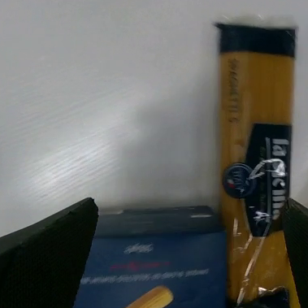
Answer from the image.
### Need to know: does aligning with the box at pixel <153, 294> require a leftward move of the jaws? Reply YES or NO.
YES.

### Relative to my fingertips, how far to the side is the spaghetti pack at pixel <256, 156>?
5.5cm right.

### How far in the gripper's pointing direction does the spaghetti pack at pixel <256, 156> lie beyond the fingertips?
11.0cm.

